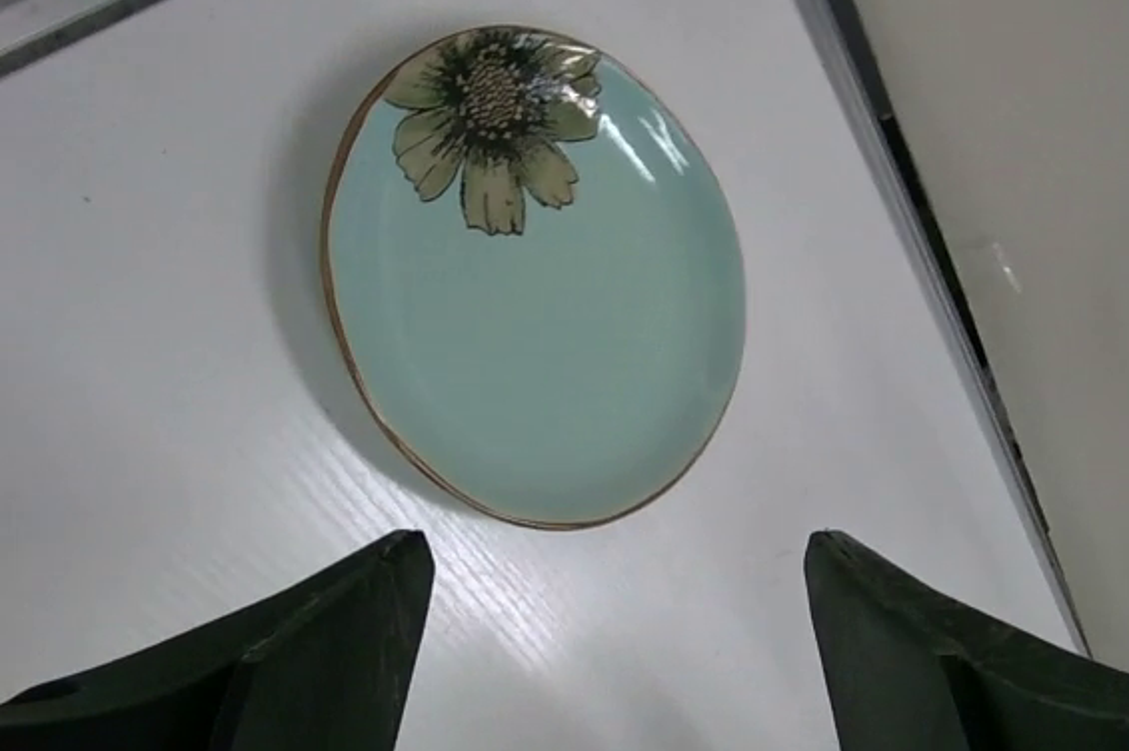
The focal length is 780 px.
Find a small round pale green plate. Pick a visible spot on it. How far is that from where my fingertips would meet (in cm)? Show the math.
Where the fingertips would meet: pixel (614, 544), depth: about 14.9 cm
Small round pale green plate: pixel (536, 290), depth: about 31.6 cm
Forward = object depth - fingertip depth = 31.6 - 14.9 = 16.7 cm
Right of the fingertips: about -3.8 cm
Down from the fingertips: about -8.4 cm
Straight-line distance = sqrt(forward^2 + right^2 + down^2) = sqrt(16.7^2 + (-3.8)^2 + (-8.4)^2) = 19.1 cm
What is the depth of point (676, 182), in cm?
35.4
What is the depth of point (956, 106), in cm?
46.9
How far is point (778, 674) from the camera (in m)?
0.425
